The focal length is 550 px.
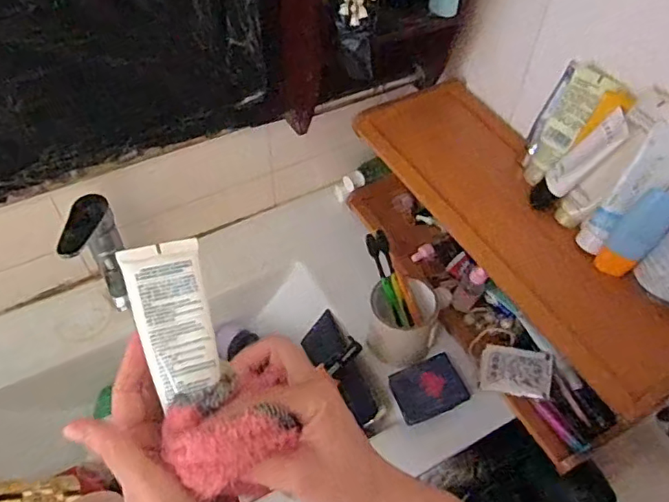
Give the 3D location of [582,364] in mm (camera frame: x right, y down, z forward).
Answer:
(247, 114, 555)

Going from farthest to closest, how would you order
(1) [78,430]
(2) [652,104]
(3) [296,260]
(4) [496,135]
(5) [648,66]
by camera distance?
(3) [296,260]
(4) [496,135]
(5) [648,66]
(2) [652,104]
(1) [78,430]

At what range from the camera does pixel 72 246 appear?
59.7 cm

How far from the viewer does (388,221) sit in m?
0.847

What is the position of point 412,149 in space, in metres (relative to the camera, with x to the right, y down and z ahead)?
(0.102, -0.133, 0.716)

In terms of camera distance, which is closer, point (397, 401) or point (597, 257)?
point (597, 257)

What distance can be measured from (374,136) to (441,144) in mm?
89

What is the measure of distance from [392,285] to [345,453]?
1.243 feet

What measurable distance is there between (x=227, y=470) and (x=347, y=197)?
1.996 ft

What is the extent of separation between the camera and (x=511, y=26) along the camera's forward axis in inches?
27.38

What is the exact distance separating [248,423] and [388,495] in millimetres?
98

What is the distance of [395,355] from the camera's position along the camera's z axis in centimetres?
70.3

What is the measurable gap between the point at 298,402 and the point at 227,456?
5.4 cm

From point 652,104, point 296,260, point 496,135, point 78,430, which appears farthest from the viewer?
point 296,260

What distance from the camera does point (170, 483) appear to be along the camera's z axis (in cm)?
31.0

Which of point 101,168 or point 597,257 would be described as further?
point 101,168

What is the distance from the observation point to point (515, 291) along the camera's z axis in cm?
60.2

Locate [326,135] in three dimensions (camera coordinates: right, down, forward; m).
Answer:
(-0.013, -0.187, 0.887)

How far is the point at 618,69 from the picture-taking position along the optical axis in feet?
2.082

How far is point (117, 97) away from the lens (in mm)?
612

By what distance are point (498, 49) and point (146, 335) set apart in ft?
1.964

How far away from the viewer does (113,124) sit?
630 mm

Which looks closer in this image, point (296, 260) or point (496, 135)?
point (496, 135)
